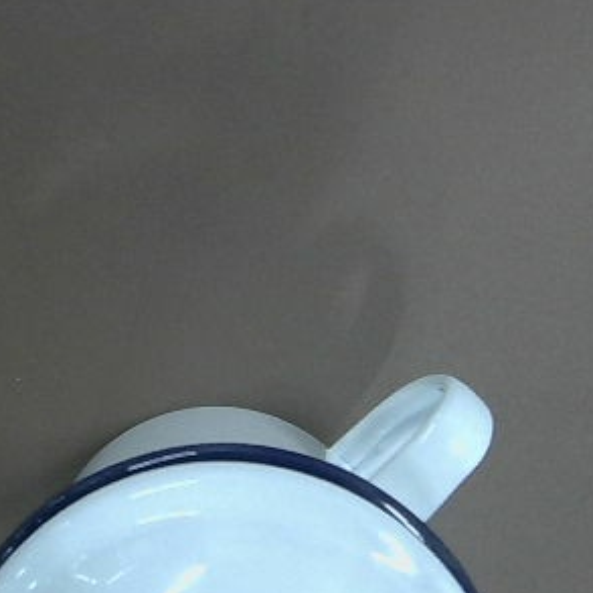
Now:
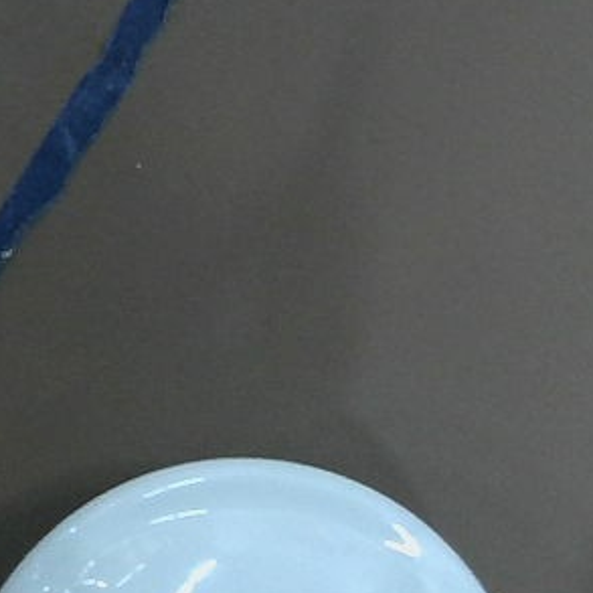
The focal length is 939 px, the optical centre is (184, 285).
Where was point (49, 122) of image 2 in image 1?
out of view
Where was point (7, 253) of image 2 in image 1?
out of view
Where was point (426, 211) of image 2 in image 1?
out of view
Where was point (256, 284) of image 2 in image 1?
out of view
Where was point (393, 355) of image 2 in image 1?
out of view
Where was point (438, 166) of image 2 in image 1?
out of view
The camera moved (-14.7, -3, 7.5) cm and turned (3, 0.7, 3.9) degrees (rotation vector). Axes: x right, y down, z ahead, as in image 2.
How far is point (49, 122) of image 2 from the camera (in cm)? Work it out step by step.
In image 1: out of view, so can't triangulate
Depth ≈ 20.3 cm
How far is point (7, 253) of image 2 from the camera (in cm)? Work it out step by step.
In image 1: out of view, so can't triangulate
Depth ≈ 20.1 cm
